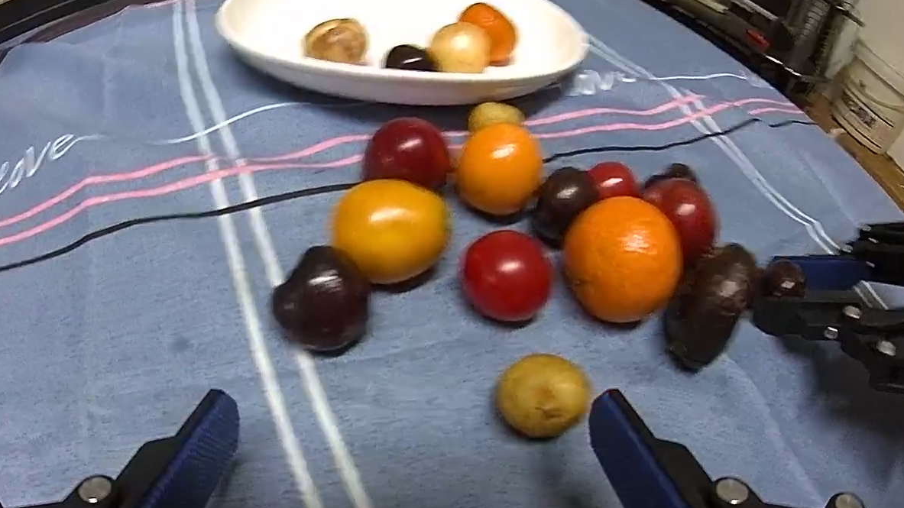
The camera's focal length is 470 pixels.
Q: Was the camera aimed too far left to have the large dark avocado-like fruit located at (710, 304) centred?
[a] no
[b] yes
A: b
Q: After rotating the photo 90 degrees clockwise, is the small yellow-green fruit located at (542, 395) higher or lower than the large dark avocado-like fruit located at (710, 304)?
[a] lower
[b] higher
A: b
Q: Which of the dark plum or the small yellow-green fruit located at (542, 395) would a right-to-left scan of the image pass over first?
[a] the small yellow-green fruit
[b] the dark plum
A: b
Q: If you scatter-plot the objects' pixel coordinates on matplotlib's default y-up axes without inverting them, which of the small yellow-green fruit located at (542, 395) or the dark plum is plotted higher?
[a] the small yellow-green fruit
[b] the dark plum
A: a
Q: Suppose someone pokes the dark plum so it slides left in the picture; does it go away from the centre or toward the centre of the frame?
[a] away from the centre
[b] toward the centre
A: b
